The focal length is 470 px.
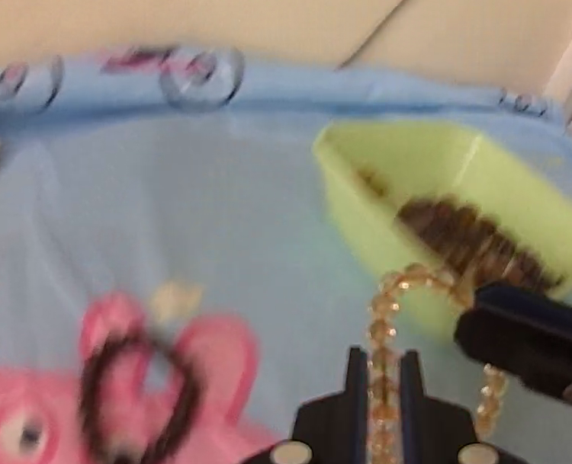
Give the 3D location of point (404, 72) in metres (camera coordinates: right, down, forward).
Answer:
(0.129, -0.183, 0.502)

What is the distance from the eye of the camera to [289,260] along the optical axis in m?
0.275

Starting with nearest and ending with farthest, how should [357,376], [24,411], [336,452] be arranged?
1. [336,452]
2. [357,376]
3. [24,411]

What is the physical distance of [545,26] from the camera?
53.6 cm

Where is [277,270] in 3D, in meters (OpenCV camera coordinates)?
(-0.005, 0.022, 0.266)

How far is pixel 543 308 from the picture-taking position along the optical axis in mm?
117

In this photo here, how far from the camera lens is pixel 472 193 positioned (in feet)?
1.205

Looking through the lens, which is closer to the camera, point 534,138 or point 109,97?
point 109,97

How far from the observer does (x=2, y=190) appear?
0.875 ft

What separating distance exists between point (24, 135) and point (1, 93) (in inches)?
1.50

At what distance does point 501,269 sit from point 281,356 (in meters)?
0.154

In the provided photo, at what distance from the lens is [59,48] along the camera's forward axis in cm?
33.0

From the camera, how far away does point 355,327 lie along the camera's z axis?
24.6cm

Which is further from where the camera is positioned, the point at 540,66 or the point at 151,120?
the point at 540,66

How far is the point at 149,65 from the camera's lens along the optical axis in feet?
1.124

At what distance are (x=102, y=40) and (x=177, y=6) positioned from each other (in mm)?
67

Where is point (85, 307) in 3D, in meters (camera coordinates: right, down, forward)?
(-0.101, 0.035, 0.218)

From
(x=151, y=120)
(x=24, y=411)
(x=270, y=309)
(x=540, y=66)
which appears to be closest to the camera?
(x=24, y=411)

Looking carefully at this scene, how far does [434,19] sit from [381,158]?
0.240 metres

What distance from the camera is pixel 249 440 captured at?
185 mm

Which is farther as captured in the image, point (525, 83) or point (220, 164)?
point (525, 83)

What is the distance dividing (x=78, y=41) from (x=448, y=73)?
16.45 inches

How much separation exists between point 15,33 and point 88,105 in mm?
92
